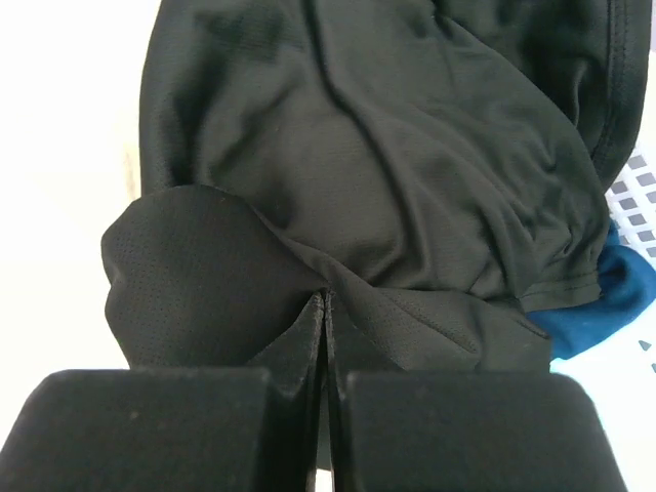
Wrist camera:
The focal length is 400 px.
Between point [195, 303] and point [300, 261], the greater distance from the camera belongs to point [300, 261].
The camera sees point [239, 180] at a depth of 0.177 m.
Looking through the camera, point [440, 334] is about 0.162 m away.
From where the picture was taken, point [281, 186] is about 0.177 m away.
